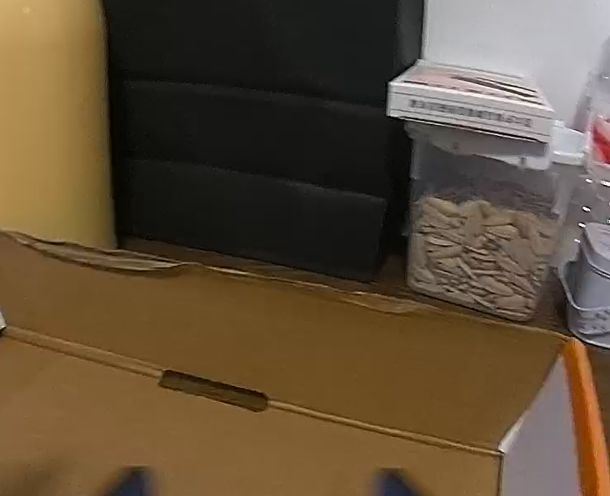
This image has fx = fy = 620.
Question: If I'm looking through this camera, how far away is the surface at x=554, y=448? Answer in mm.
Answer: 208

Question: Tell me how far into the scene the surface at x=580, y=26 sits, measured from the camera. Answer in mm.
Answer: 441

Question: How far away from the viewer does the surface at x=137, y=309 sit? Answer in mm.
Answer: 303

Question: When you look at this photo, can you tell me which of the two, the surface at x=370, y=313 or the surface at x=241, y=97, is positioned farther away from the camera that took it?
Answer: surface at x=241, y=97

